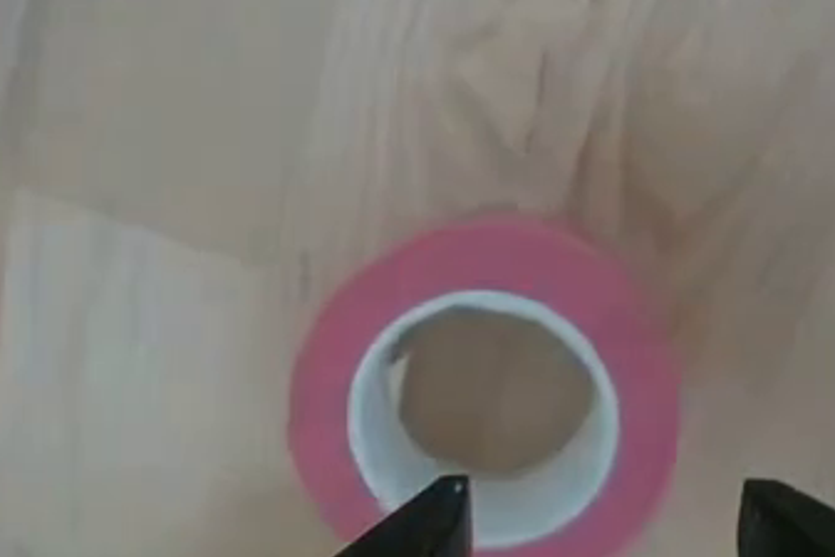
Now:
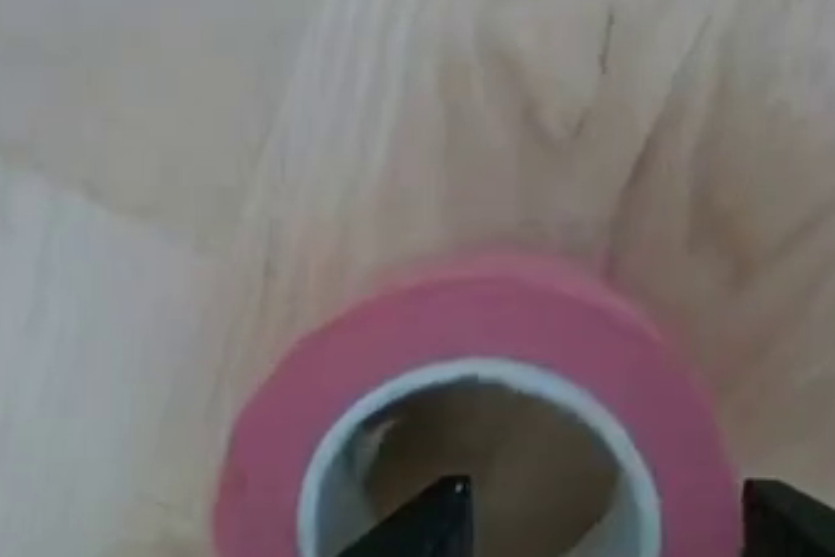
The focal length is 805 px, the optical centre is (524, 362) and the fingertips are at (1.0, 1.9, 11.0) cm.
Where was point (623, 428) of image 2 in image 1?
[587, 341]
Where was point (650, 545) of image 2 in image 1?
[612, 429]
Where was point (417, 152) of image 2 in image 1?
[408, 172]
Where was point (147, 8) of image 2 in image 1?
[199, 89]
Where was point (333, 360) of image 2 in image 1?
[359, 315]
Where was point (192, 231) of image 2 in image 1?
[244, 249]
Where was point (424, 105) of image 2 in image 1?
[411, 138]
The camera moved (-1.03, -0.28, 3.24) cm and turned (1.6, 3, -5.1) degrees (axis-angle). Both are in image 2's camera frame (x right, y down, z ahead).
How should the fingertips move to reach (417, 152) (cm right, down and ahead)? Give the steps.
In image 1: (408, 172)
Lens distortion: small
Corrected for the turn = (408, 172) rotated by (-1.6, -3, 5.1) degrees = (382, 183)
Disparity in x = 382 - 417 = -35 px
Pixels from centre = 382 - 524 = -142 px
Depth = (focal length * move right - pixels from centre * move ahead) / disparity = (805 * (-1.03) - (-142) * 3.24) / (-35) = (-829.15 - (-460.08)) / (-35) = -369.07 / (-35) = 10.5 cm
Right of the camera = (x - centre x) * depth / focal length = (417 - 524) * 10.5 / 805 = -1.4 cm
Down from the camera = (y - centre y) * depth / focal length = (152 - 362) * 10.5 / 805 = -2.7 cm
From the fingertips = (right, down, depth) - fingertips = (-1.4, -2.7, 10.5) - (1.0, 1.9, 11.0) = (-2.4, -4.6, -0.5) cm
If I closed now, would that point be between the fingertips? no
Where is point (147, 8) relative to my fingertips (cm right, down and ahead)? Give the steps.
In image 1: (199, 89)
Lens distortion: small
Corrected for the turn = (199, 89) rotated by (-1.6, -3, 5.1) degrees = (178, 78)
Disparity in y = 78 - 8 = 70 px
Pixels from centre = 78 - 362 = -284 px
Depth = (focal length * move down - pixels from centre * move ahead) / disparity = (805 * (-0.28) - (-284) * 3.24) / 70 = (-225.4 - (-920.16)) / 70 = 694.76 / 70 = 9.9 cm
Right of the camera = (x - centre x) * depth / focal length = (147 - 524) * 9.9 / 805 = -4.6 cm
Down from the camera = (y - centre y) * depth / focal length = (8 - 362) * 9.9 / 805 = -4.4 cm
From the fingertips = (right, down, depth) - fingertips = (-4.6, -4.4, 9.9) - (1.0, 1.9, 11.0) = (-5.6, -6.3, -1.1) cm
If I closed now, would that point be between the fingertips? no
